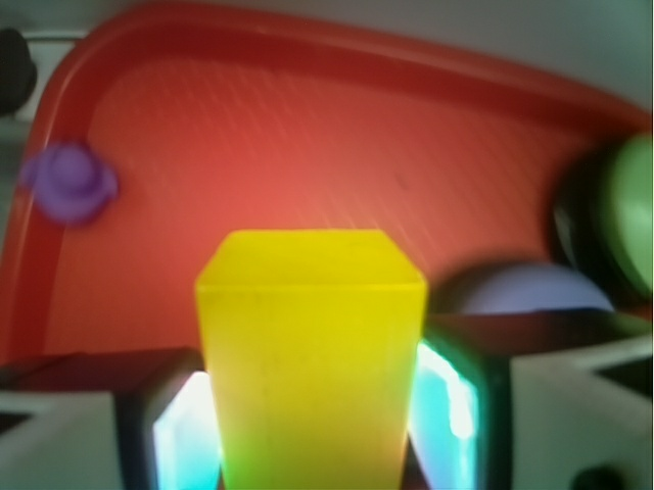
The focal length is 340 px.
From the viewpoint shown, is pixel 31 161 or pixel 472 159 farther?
pixel 472 159

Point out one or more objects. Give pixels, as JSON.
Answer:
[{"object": "yellow wedge", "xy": [312, 358]}]

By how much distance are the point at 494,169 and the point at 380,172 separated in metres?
0.052

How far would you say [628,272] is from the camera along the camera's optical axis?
11.9cm

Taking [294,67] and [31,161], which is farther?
[294,67]

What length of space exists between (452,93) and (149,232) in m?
0.149

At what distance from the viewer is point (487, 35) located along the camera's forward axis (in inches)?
6.09

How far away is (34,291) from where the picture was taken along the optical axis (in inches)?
5.46

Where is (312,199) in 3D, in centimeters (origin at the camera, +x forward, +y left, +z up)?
(14.9, -0.1, 2.2)

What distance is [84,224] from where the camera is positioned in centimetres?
14.8

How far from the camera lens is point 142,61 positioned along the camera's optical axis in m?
0.151

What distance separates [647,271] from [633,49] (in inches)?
4.62

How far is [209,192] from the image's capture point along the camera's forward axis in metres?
0.149

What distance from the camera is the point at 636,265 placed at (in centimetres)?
11.6

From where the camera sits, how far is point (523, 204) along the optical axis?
0.487 feet

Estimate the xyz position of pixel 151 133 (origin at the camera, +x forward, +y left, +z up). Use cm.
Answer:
(15.0, 7.2, 5.3)

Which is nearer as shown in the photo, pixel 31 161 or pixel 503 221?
pixel 31 161

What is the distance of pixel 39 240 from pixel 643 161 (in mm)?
249
